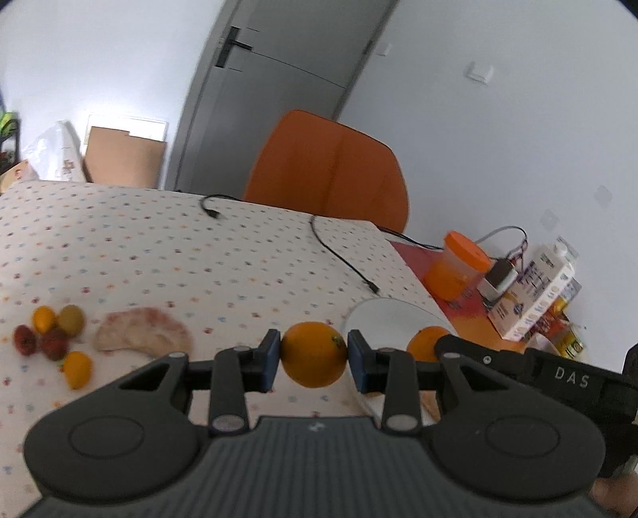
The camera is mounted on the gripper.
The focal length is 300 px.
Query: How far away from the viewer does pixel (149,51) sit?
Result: 99.6 centimeters.
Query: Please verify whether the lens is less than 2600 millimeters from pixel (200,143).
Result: Yep.
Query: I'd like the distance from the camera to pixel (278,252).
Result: 41.1 centimeters.
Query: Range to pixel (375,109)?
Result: 137.3 centimeters.
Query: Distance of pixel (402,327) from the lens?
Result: 35.5 centimeters.
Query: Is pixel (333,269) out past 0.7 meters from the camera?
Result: Nope.
